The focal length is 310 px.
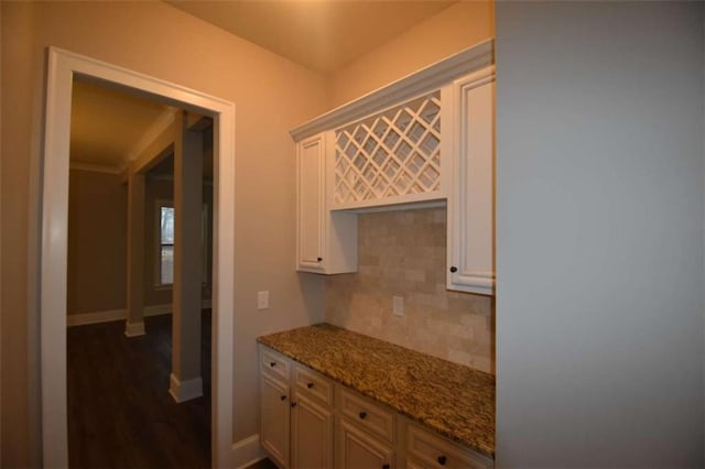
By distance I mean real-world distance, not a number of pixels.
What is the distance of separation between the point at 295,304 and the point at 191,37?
1874 millimetres

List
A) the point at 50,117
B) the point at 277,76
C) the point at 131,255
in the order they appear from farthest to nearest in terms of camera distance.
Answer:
the point at 131,255, the point at 277,76, the point at 50,117

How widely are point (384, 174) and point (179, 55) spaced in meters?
1.41

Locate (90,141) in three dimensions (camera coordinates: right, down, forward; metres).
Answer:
(-3.63, -1.29, 4.37)

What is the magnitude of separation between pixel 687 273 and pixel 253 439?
2448 millimetres

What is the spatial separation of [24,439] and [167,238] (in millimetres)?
6071

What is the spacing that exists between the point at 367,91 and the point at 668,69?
206cm

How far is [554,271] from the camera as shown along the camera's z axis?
0.56 metres

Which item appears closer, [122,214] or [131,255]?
[131,255]

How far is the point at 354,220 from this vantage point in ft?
7.48

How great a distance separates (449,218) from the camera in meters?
1.47

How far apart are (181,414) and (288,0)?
3269 mm

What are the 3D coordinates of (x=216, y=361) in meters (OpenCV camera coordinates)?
(-0.87, 0.81, 2.00)

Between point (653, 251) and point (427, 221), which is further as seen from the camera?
point (427, 221)

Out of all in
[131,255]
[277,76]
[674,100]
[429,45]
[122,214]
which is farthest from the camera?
[122,214]

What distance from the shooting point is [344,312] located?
2418 mm

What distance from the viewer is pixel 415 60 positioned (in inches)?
79.4

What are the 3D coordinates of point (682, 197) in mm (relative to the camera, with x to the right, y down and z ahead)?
(456, -51, 435)

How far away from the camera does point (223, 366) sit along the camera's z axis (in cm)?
201

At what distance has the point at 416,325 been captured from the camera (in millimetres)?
1942

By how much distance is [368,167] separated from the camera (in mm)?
1900

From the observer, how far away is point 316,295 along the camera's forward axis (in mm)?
2541

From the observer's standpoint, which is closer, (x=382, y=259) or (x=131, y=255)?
(x=382, y=259)
